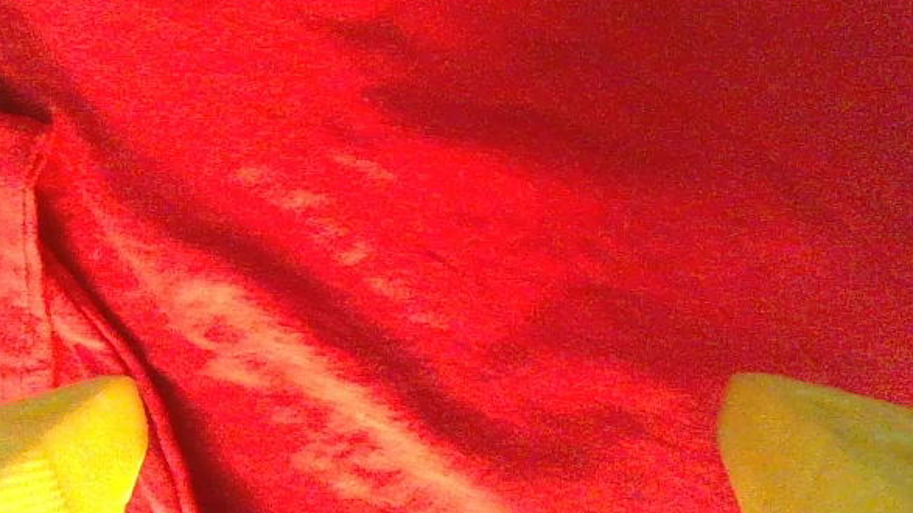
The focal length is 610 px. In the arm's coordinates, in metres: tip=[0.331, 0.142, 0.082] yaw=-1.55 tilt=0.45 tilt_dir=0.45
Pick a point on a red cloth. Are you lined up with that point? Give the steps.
Red cloth: at (430, 198)
Going straight down, the gripper lands at: (481, 300)
Error right in the picture ≈ -0.012 m
Error up in the picture ≈ 0.027 m
Picture right, in the arm's axes = (cos(yaw), sin(yaw)) = (cos(-1.55), sin(-1.55)) = (0.021, -1.000)
Picture up, in the arm's axes = (-sin(yaw), cos(yaw)) = (1.000, 0.021)
Move = error right × picture right + error up × picture up = -0.012 × (0.021, -1.000) + 0.027 × (1.000, 0.021) = (0.027, 0.013) m
Goal = tip + move = (0.331, 0.142) + (0.027, 0.013) = (0.358, 0.155) m
Distance to move = √(0.027² + 0.013²) = 0.030 m
Lined up (within 0.02 m)? 0.030 ≥ 0.02, so no
